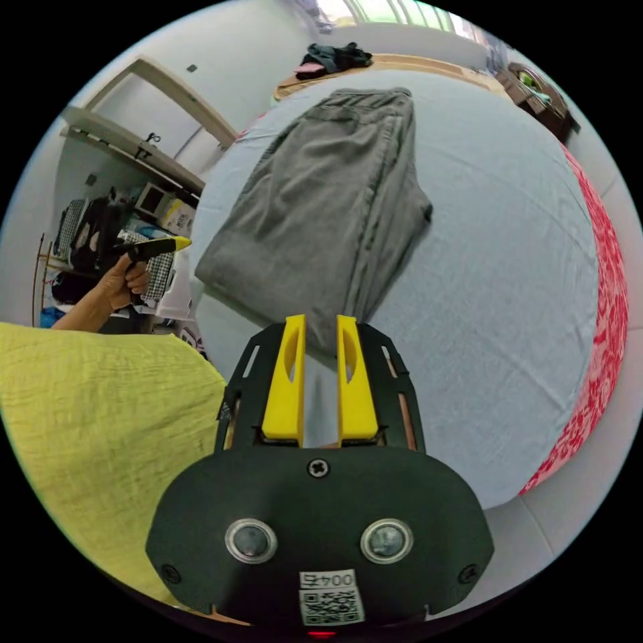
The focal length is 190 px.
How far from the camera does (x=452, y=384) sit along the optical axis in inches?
10.96

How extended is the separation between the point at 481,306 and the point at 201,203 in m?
0.947

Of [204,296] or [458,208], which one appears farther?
[204,296]

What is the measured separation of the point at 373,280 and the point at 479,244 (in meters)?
0.246

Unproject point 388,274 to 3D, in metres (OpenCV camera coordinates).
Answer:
(0.123, -0.093, 0.327)

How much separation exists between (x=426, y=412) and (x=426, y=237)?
0.337m

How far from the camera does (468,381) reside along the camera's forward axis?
26.8cm

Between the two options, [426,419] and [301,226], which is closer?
[426,419]

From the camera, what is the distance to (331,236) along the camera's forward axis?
14.06 inches

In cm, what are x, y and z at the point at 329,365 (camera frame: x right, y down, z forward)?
(1.2, 7.9, 35.4)

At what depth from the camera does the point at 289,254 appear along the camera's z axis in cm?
39.4

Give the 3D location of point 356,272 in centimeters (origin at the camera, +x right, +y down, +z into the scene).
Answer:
(6.0, -9.4, 32.3)

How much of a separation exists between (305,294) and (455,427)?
40.2 centimetres

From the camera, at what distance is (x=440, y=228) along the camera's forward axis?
0.993 feet

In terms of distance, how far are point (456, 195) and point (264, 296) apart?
500 mm

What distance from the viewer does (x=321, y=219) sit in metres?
0.369

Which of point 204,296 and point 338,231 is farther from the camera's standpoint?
point 204,296

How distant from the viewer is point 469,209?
0.281m

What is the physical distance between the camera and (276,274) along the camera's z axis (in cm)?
40.0

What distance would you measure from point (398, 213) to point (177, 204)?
2679 millimetres

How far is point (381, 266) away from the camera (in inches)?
12.52
